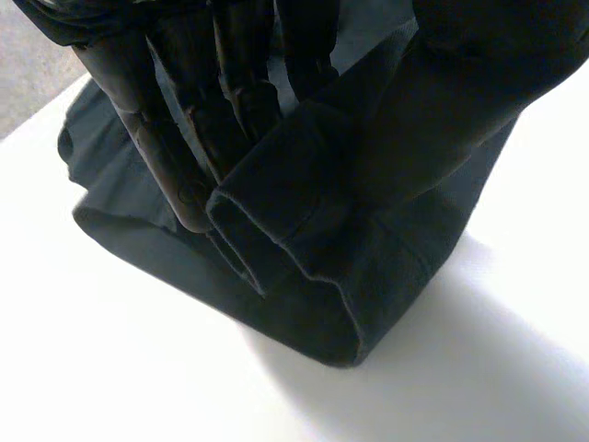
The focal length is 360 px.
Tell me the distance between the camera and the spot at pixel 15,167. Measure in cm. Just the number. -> 53.0
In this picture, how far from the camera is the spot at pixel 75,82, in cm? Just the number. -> 67.3
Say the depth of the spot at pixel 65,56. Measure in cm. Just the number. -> 65.1
